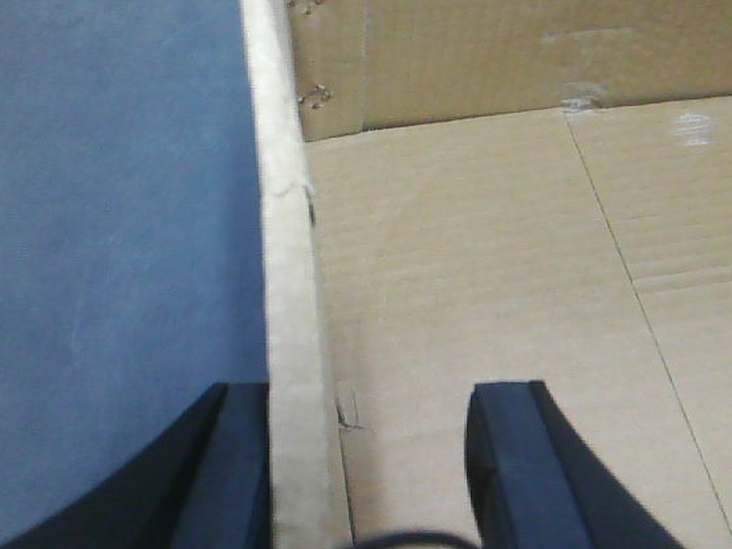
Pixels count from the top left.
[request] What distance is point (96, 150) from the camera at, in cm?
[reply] Roughly 53.5 centimeters.
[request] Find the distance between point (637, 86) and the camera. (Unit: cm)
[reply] Roughly 34.0 centimeters.
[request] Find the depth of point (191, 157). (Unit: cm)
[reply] Roughly 43.8 centimeters.
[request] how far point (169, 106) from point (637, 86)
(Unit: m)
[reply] Roughly 0.327 meters.
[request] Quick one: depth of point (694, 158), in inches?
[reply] Roughly 13.2 inches.
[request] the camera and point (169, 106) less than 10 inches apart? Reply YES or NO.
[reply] NO.
